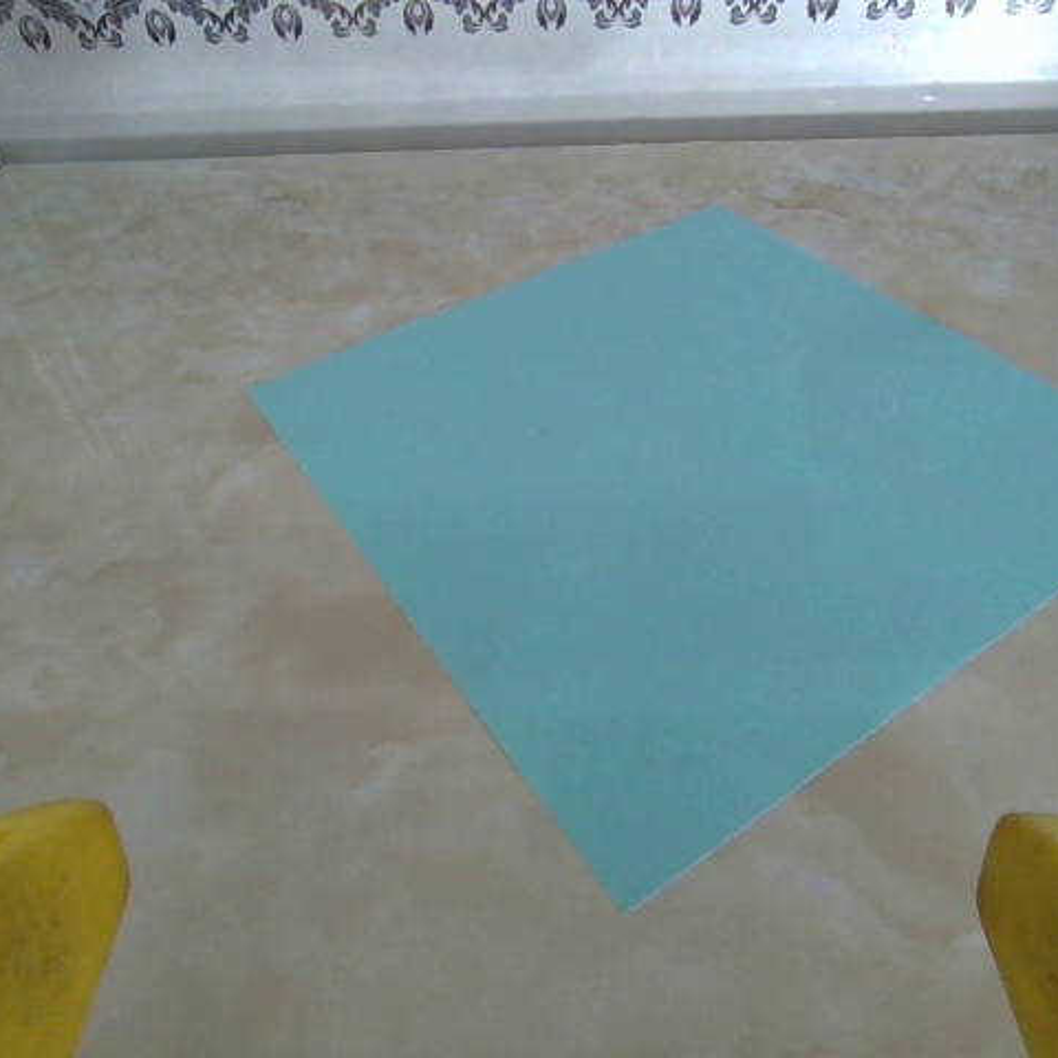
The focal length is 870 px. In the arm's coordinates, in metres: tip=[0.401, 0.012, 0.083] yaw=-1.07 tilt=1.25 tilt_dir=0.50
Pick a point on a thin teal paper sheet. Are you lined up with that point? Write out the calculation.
Thin teal paper sheet: pixel (697, 501)
Going straight down, the gripper lands at: (555, 1046)
Offset right in the image: about 0.038 m
Offset up in the image: about 0.128 m
Image right, in the arm's axes = (cos(yaw), sin(yaw)) = (cos(-1.07), sin(-1.07)) = (0.480, -0.877)
Image up, in the arm's axes = (-sin(yaw), cos(yaw)) = (0.877, 0.480)
Move = offset right * image right + offset up * image up = 0.038 * (0.480, -0.877) + 0.128 * (0.877, 0.480) = (0.130, 0.028) m
Target = tip + move = (0.401, 0.012) + (0.130, 0.028) = (0.531, 0.040) m
Distance to move = sqrt(0.130^2 + 0.028^2) = 0.133 m
Lined up (within 0.02 m)? 0.133 >= 0.02, so no
